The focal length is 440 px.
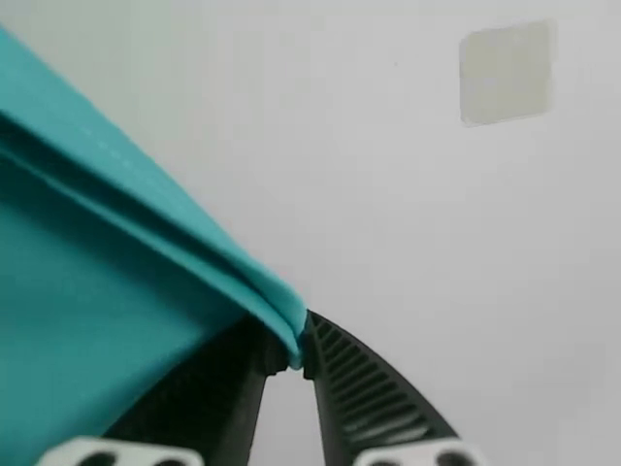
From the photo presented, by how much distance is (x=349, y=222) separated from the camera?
29.5cm

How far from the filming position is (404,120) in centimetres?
27.7

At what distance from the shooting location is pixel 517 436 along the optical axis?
0.351 meters

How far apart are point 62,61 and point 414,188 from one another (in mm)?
231

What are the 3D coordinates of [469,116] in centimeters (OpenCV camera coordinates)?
(9.4, -7.4, 27.7)

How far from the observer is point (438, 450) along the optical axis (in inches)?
2.95

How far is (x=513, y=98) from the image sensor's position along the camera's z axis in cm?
27.4

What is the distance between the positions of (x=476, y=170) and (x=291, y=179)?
121 mm

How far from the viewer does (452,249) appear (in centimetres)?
30.2

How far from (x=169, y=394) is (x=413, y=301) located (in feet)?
0.795

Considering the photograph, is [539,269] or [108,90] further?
[539,269]

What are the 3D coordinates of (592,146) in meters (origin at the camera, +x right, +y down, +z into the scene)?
(0.176, -0.056, 0.283)

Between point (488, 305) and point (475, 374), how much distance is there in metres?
0.057

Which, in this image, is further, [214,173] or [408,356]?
[408,356]

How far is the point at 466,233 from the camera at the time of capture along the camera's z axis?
29.9 cm

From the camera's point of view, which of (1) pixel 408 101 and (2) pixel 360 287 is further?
(2) pixel 360 287

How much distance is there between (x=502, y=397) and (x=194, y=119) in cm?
30.3

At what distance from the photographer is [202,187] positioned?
28.8 cm

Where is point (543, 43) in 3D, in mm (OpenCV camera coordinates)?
(135, -115, 265)

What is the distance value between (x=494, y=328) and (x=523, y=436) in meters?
0.104

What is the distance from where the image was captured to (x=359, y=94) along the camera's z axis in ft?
0.897
